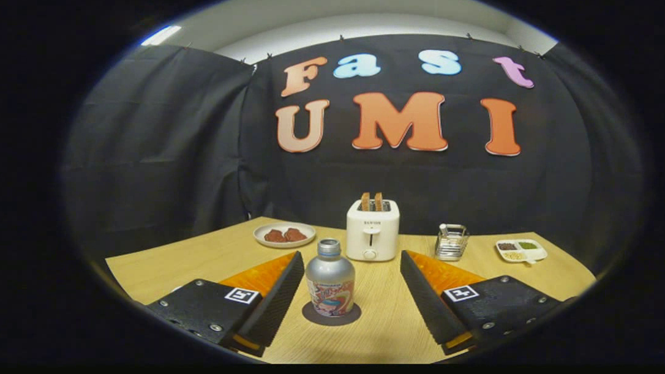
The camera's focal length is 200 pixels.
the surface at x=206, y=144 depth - 86 cm
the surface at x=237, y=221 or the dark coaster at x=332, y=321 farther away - The surface at x=237, y=221
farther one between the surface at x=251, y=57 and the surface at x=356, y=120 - The surface at x=251, y=57
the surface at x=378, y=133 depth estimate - 79 cm
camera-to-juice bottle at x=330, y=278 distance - 24 cm
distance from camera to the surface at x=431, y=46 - 61 cm
